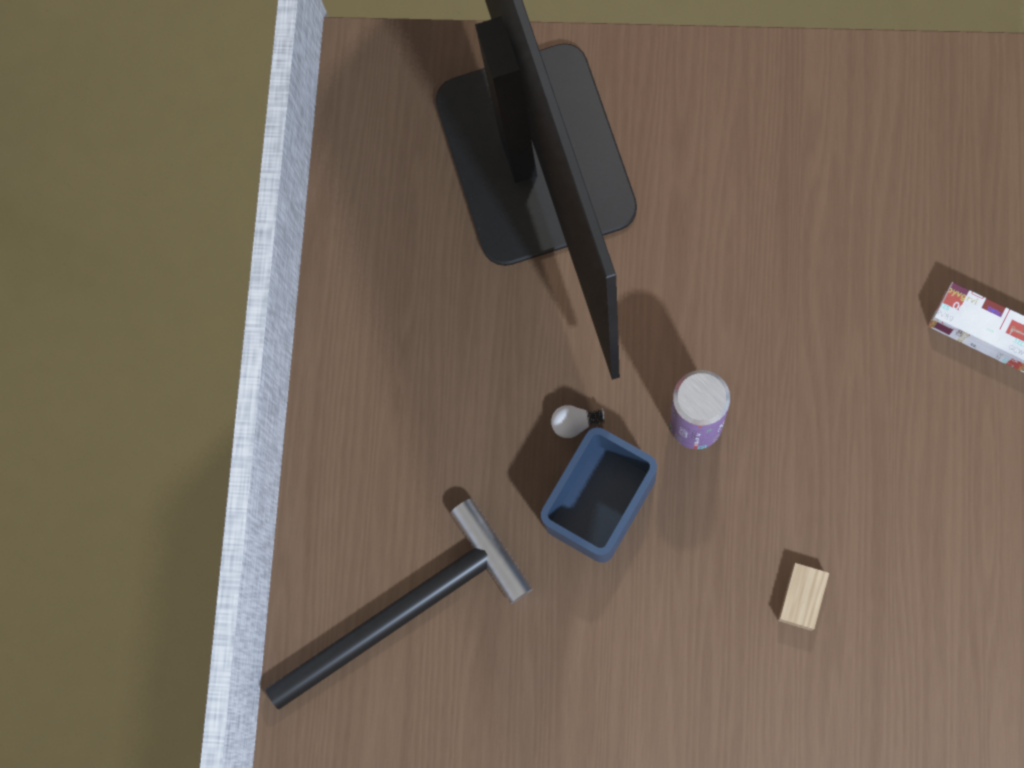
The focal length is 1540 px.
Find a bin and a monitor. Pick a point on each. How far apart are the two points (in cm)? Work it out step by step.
Bin: pixel (599, 494), depth ≈ 156.0 cm
Monitor: pixel (515, 171), depth ≈ 160.0 cm
Gap in the image plane ≈ 34.3 cm
Depth gap = 160.0 − 156.0 = 4.0 cm
Distance = √(gap in the image plane² + depth gap²) = √(34.3² + 4.0²) = 34.5 cm
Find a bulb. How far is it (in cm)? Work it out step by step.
Pixel: (574, 420)
Opposite edges: (551, 421), (604, 421)
Span in pixels = 604 − 551 = 53 px
Real span ≈ 5.5 cm
Distance from the camera = focal length × real span ÷ span in pixels = 1540 × 5.5 ÷ 53 = 159.8 cm
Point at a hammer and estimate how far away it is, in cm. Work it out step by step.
Pixel: (413, 604)
Opposite edges: (270, 699), (502, 543)
Span in pixels = √((502 − 270)² + (699 − 543)²) = 280 px
Real span ≈ 27.5 cm
Distance from the camera = focal length × real span ÷ span in pixels = 1540 × 27.5 ÷ 280 = 151.2 cm
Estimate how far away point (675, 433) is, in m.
1.540
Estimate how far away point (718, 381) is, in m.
1.443
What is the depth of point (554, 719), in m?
1.518
